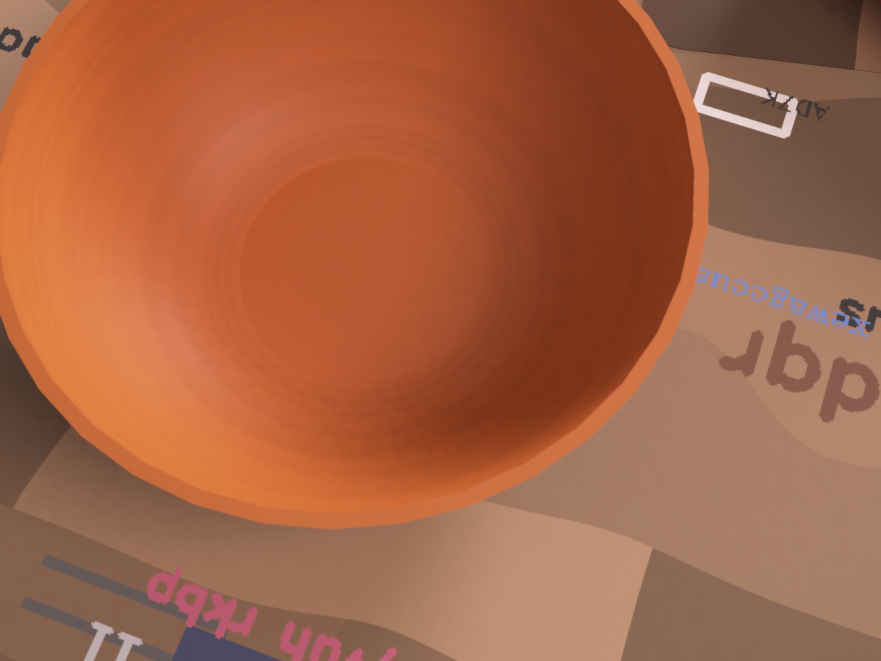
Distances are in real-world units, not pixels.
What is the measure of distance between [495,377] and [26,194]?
0.11 m

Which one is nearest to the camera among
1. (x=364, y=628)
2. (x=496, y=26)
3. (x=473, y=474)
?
(x=473, y=474)

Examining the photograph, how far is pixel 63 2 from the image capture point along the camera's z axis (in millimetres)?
327

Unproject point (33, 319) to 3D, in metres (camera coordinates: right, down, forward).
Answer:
(-0.082, -0.002, 0.243)

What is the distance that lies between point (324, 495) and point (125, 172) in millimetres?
94

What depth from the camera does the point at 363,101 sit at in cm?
30.4

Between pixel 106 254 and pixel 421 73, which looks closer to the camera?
pixel 106 254

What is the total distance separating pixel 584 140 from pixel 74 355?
12.5 cm

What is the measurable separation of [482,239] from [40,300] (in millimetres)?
105

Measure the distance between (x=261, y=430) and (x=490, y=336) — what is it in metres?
0.06

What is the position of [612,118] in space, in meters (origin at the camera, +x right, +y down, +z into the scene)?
(0.039, -0.048, 0.276)

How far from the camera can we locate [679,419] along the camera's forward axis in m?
0.28

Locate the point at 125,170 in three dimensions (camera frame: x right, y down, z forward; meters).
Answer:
(-0.074, -0.038, 0.283)

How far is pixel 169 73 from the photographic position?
0.29m

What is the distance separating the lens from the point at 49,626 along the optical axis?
0.27 meters

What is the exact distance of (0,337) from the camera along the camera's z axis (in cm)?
29.2

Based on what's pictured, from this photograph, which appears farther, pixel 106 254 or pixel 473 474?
pixel 106 254

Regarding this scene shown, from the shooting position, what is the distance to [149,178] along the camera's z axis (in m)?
0.29

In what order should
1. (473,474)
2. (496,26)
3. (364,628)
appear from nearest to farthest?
(473,474)
(364,628)
(496,26)

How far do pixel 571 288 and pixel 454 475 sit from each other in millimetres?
57

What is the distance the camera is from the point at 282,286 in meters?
0.29

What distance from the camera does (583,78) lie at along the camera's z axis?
28.0cm

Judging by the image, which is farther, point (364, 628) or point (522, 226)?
point (522, 226)
